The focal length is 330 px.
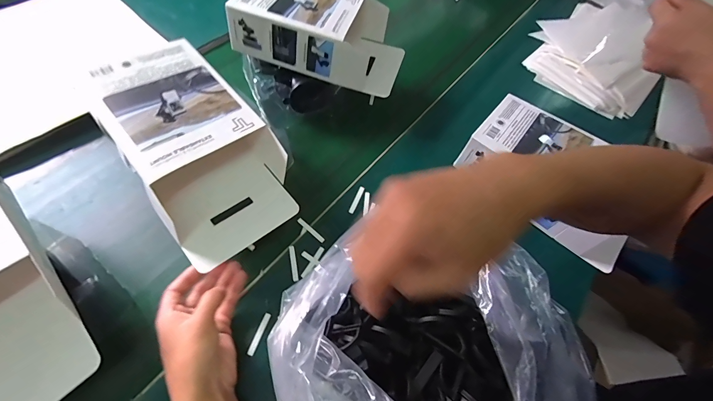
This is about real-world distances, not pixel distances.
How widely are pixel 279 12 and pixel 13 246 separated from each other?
402 mm

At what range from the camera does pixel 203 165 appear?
37.8 centimetres

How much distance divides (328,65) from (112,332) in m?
0.430

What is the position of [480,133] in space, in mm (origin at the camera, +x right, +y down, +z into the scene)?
(175, -95, 463)

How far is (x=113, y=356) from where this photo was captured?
0.338 m

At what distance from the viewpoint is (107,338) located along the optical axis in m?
0.345

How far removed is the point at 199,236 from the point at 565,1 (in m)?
1.047

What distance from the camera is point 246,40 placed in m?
0.496

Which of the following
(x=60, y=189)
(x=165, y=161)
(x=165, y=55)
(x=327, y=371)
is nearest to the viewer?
(x=327, y=371)

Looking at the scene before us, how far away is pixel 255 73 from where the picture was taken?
0.552m

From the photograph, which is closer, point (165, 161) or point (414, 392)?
point (414, 392)

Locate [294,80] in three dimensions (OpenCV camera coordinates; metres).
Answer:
(-0.098, -0.190, 0.520)

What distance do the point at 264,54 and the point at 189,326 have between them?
0.398 meters

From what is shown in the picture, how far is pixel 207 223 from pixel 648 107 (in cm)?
78.0

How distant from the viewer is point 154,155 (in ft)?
1.066

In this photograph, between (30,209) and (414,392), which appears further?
(30,209)

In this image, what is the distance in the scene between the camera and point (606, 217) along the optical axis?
27.4 cm

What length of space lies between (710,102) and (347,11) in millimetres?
544

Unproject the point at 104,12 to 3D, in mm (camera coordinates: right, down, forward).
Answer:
(-489, -365, 636)

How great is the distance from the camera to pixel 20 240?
27.2 cm

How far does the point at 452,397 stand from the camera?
300 millimetres

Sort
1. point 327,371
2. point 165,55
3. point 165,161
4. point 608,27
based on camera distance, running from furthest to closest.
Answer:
point 608,27 > point 165,55 > point 165,161 > point 327,371
